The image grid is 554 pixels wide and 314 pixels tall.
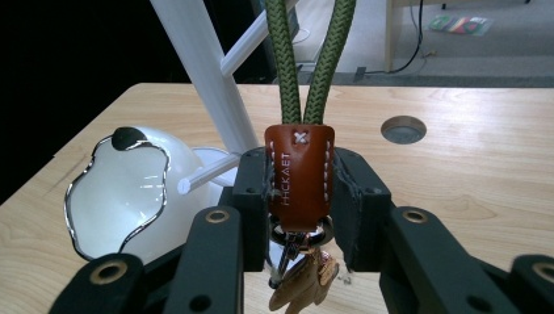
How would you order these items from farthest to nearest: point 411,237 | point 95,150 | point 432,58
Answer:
point 432,58, point 95,150, point 411,237

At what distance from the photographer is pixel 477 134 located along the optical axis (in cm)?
30.2

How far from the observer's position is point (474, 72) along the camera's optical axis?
115.6cm

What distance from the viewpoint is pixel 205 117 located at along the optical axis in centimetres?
45.9

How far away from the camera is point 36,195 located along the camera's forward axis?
1.433ft

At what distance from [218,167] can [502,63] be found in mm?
1437

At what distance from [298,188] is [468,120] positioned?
12.36 inches

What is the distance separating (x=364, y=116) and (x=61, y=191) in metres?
0.454

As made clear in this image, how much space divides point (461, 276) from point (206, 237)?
5.1 centimetres

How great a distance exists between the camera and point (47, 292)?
30.8 centimetres

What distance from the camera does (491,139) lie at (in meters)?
0.294

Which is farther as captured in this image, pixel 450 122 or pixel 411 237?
pixel 450 122

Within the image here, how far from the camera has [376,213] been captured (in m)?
0.074

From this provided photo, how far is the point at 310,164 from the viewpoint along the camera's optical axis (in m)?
0.088

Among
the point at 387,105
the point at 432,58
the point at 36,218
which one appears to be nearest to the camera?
the point at 387,105

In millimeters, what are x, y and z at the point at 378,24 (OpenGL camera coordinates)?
(590, 770, -1647)

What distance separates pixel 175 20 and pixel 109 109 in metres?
0.534

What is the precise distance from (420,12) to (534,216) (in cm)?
137.0

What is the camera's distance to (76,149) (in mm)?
498

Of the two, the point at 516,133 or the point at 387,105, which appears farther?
the point at 387,105

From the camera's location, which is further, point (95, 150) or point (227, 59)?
point (95, 150)

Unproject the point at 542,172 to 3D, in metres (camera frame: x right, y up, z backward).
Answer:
(0.240, -0.014, -0.257)

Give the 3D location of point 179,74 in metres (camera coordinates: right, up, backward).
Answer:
(-0.496, 0.420, -1.442)
